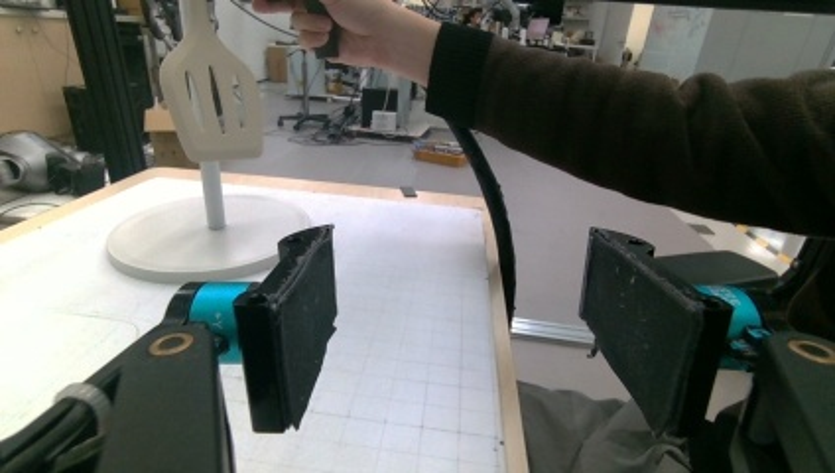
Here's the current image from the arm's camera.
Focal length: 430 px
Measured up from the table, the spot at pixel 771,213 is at 12 cm.
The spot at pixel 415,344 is 0 cm above the table.
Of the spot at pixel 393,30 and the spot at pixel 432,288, the spot at pixel 432,288 is lower.
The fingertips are 17 cm off the table.
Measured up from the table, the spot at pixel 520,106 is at 18 cm.
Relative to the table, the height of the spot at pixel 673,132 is 17 cm.
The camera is 22 cm above the table.
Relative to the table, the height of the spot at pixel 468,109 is 17 cm.
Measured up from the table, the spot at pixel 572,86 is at 20 cm.
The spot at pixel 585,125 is 17 cm above the table.
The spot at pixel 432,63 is 20 cm above the table.
